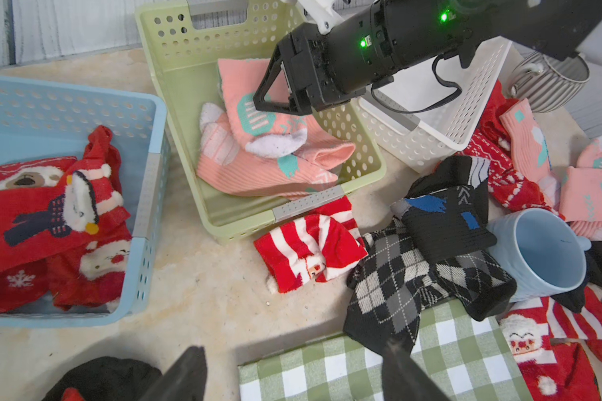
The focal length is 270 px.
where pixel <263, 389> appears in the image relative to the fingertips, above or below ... below
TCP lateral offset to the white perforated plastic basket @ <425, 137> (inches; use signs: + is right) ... 7.0
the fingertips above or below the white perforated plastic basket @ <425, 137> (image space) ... below
